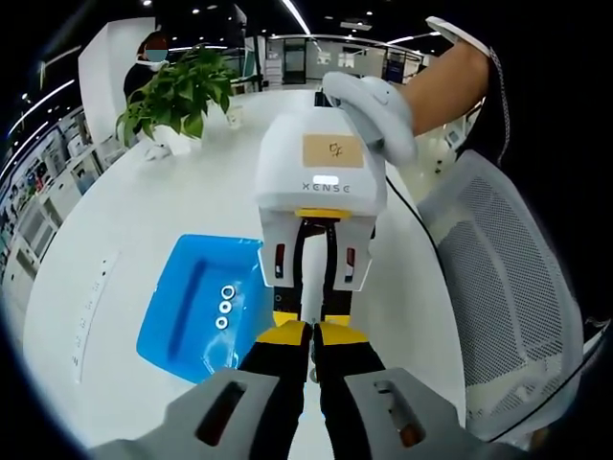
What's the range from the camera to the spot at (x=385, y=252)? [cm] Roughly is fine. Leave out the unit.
28
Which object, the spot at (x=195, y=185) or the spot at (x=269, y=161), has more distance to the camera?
spot at (x=195, y=185)
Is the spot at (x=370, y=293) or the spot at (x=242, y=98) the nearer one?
spot at (x=370, y=293)
